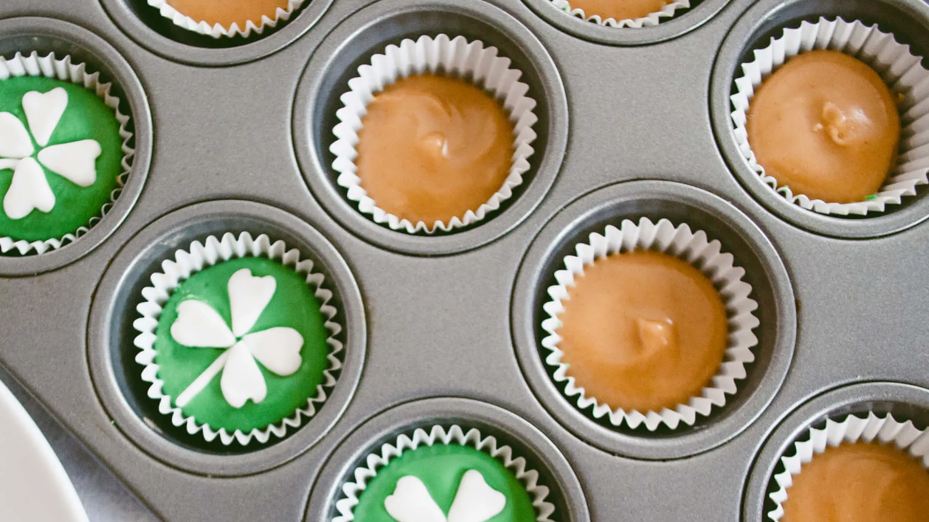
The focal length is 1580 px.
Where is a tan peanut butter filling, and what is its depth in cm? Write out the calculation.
Pixel: (643, 330)
Edges: (557, 332), (725, 330)
Apparent span = sqrt((725 - 557)^2 + (332 - 330)^2) = 168 px
Real span: about 3.3 cm
Depth = focal length * real span / apparent span = 1580 * 3.3 / 168 = 31.0 cm
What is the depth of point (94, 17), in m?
0.313
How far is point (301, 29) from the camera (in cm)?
30.9
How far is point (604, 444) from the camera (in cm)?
29.8
